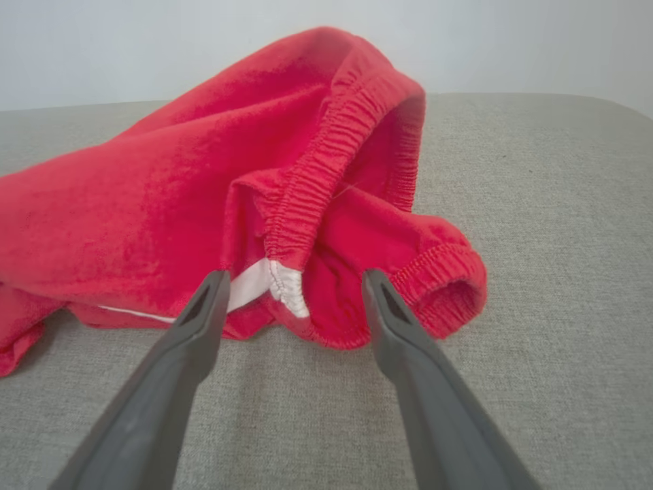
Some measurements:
For my depth test, please say which of pixel (579, 260) and pixel (173, 227) is the farther object.
Pixel (579, 260).
For my depth test, please say which of pixel (615, 42) and pixel (641, 373) is the farther object.
Pixel (615, 42).
For my depth test, please say which of pixel (285, 111) and pixel (529, 88) is the farther object.
Pixel (529, 88).
For my depth test, please say which of the garment seen at (145, 203) and pixel (570, 17) is the farther object.
Pixel (570, 17).
how far pixel (579, 260) from the garment seen at (145, 203)
In meters, please.
Approx. 0.212 metres.
Distance from pixel (529, 88) to pixel (173, 227)? In meters, please.
Approx. 0.568 metres.
